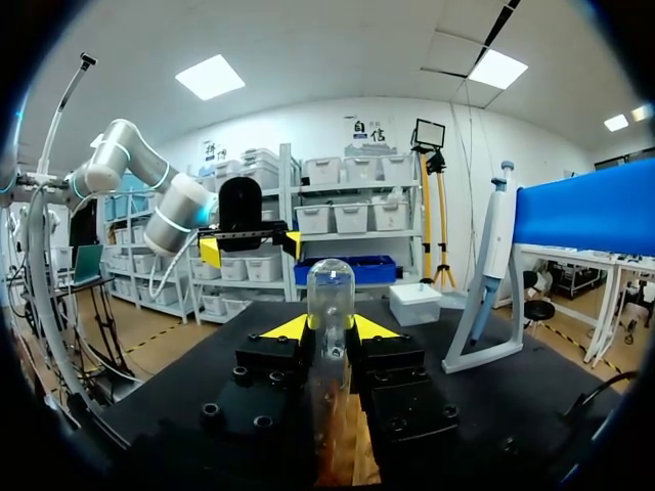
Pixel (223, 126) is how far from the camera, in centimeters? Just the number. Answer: 244.4
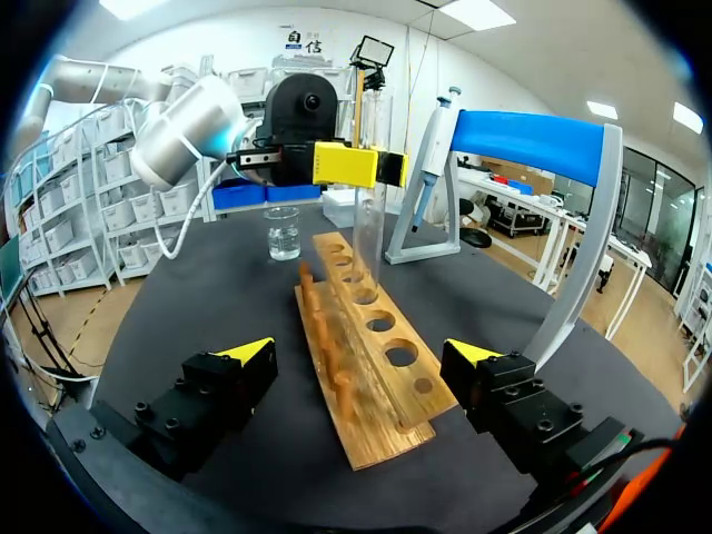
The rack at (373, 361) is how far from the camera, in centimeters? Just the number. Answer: 12.7
